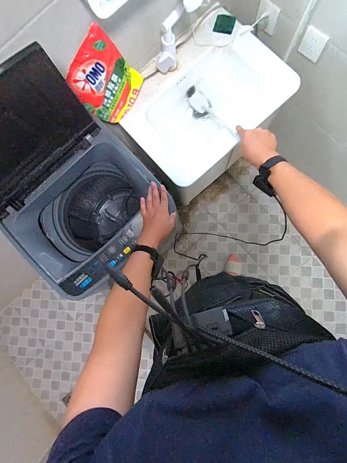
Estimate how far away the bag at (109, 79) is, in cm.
74.7
